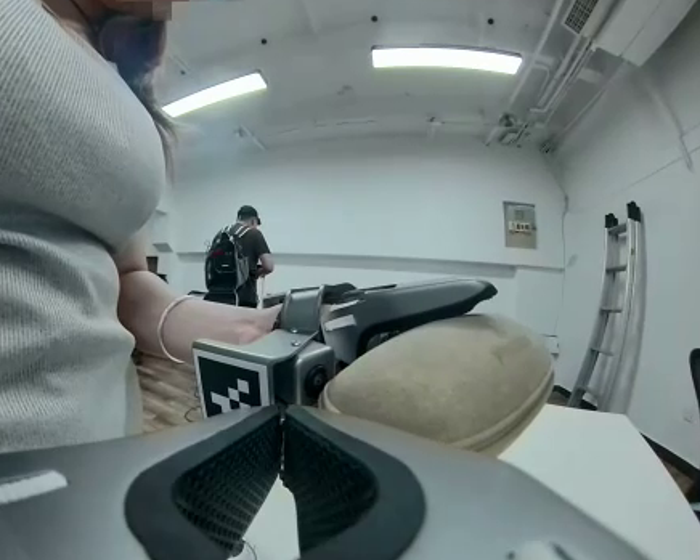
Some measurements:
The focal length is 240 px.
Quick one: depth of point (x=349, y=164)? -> Maybe 2.86 metres.
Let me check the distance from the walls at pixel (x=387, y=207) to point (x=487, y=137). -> Roughly 1.47 metres.
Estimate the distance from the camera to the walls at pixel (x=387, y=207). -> Estimated at 2.78 metres.
